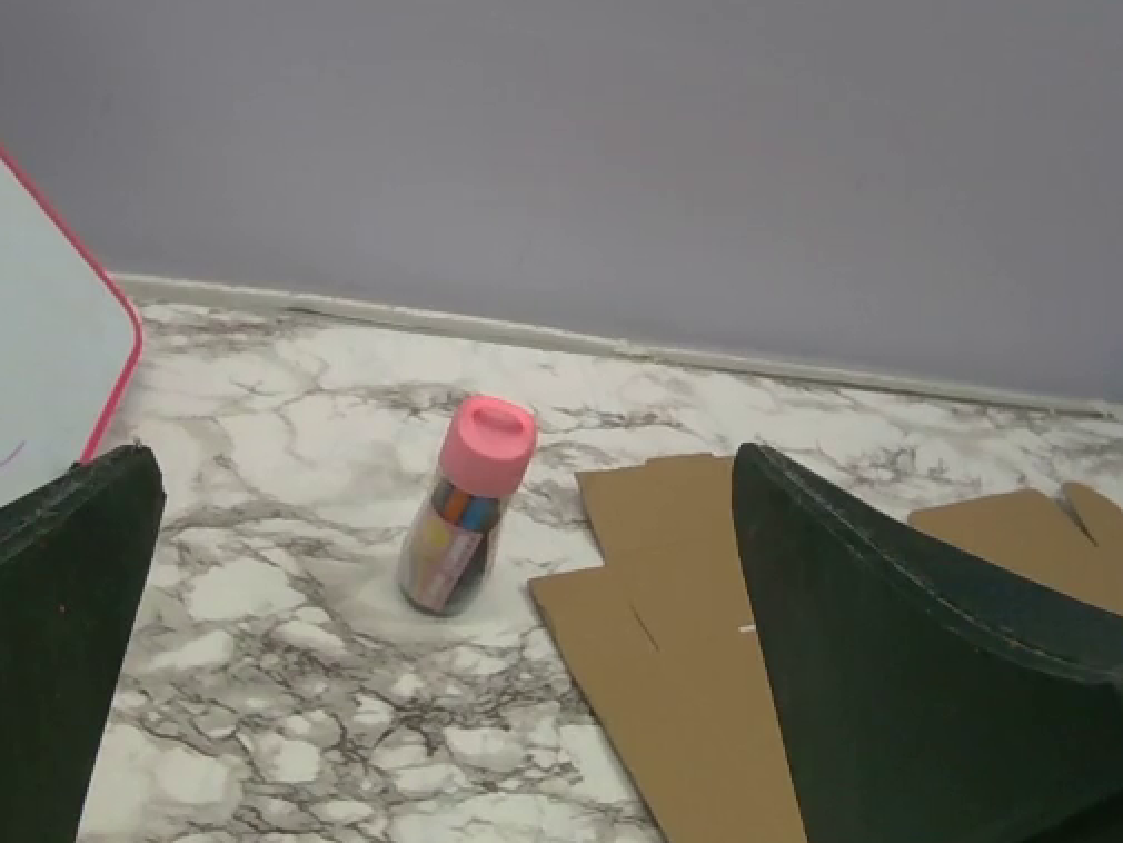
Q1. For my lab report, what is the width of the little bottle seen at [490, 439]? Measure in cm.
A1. ~3.7 centimetres

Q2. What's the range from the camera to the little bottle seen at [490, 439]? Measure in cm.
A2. ~45.6 centimetres

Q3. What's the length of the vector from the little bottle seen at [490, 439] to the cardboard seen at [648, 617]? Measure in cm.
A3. ~17.5 centimetres

